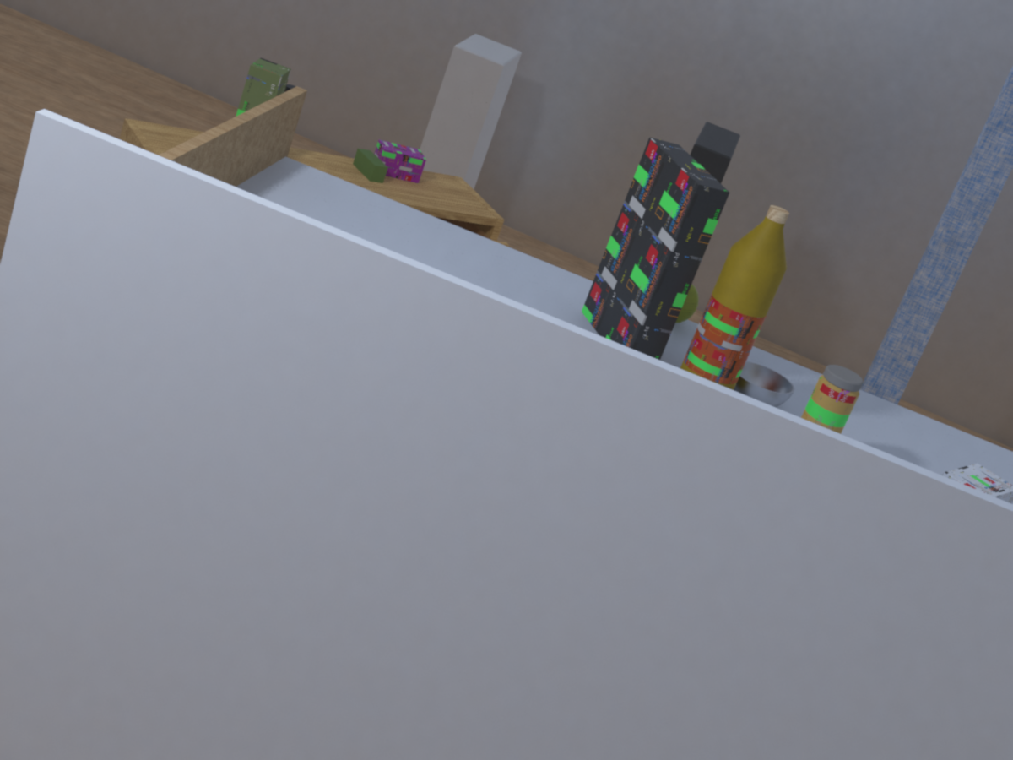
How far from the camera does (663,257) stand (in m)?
2.44

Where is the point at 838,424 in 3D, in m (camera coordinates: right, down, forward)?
(0.490, 0.065, 2.409)

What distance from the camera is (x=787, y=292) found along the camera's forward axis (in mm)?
5636

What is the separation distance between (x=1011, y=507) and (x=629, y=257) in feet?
3.01

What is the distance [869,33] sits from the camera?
5.31 meters

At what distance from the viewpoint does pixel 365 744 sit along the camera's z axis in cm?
201.7

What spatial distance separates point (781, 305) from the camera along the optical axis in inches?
222.63

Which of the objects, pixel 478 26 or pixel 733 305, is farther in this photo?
pixel 478 26

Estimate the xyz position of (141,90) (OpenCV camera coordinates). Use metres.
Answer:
(-1.305, -1.033, 5.841)

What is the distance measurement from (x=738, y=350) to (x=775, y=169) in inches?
126.04

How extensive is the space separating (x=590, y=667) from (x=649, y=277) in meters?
0.75

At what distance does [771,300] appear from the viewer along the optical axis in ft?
7.97

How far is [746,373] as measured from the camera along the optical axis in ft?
8.47

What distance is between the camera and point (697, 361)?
246.3 cm

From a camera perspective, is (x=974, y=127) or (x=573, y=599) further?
(x=974, y=127)

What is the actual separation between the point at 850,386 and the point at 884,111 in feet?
10.49

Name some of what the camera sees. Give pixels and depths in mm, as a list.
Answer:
- bottle [739,302]: 2412 mm
- box [654,249]: 2469 mm

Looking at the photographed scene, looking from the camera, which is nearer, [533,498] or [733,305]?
[533,498]
